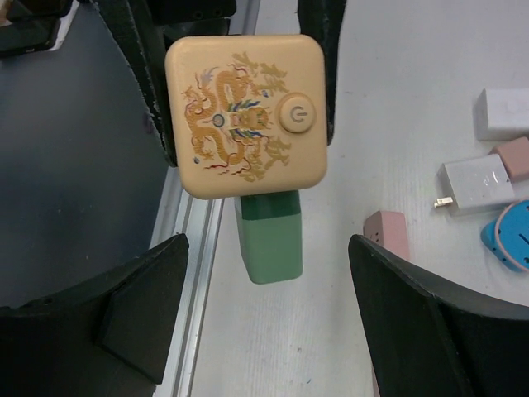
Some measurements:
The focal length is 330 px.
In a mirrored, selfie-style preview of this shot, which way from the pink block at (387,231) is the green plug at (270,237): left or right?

right

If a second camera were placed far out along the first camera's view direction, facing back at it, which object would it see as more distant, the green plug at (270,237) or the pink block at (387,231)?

the green plug

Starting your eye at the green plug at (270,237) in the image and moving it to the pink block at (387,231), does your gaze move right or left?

right

